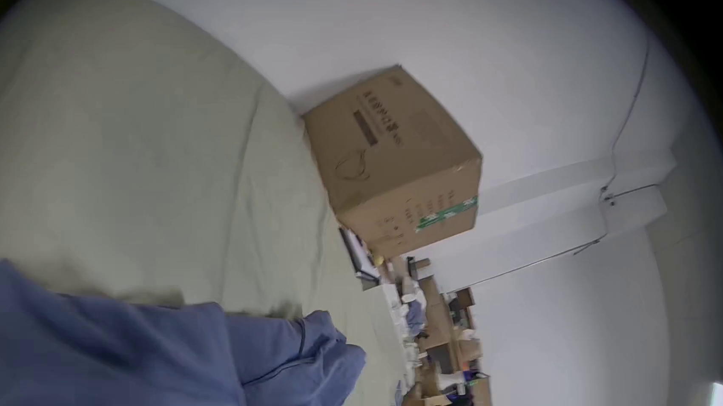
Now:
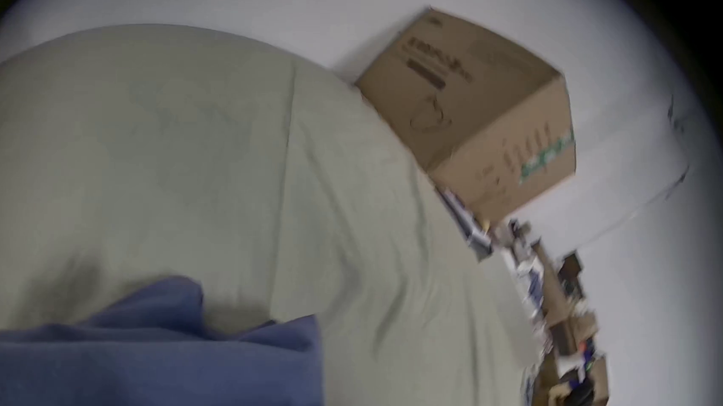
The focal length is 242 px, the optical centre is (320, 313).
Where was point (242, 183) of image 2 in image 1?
[209, 235]
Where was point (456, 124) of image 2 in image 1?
[372, 179]
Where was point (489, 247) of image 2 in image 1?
[376, 279]
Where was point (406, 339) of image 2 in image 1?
hidden
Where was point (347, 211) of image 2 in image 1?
[265, 256]
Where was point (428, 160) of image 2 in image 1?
[340, 204]
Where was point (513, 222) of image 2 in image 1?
[409, 259]
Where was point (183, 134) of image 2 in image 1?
[177, 188]
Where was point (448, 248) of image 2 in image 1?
[335, 281]
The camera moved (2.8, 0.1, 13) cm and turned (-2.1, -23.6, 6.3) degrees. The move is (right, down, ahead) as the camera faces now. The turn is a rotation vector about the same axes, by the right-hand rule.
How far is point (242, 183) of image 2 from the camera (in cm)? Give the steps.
Match in image 1: (209, 235)
Lens distortion: too large to triangulate
Depth ≈ 14.8 cm
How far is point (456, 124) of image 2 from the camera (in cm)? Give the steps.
Match in image 1: (372, 179)
Lens distortion: too large to triangulate
Depth ≈ 41.9 cm
